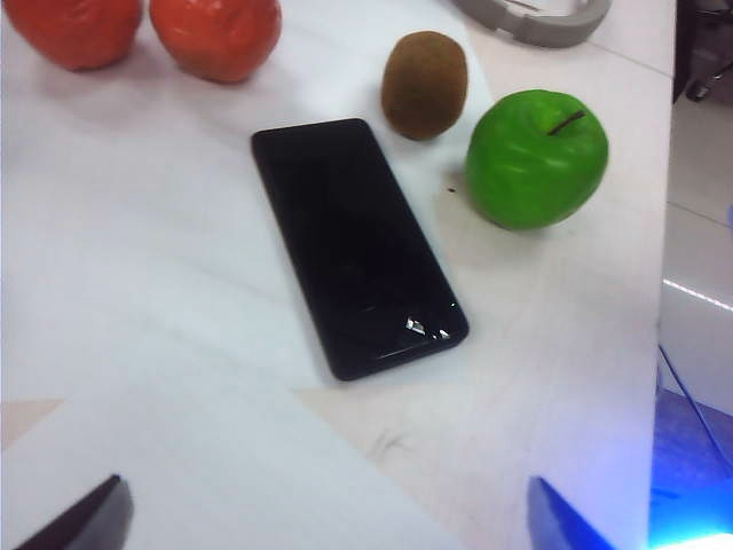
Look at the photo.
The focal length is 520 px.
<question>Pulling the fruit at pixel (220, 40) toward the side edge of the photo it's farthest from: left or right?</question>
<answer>right</answer>
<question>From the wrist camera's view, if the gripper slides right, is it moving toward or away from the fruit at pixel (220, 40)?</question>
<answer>away from</answer>
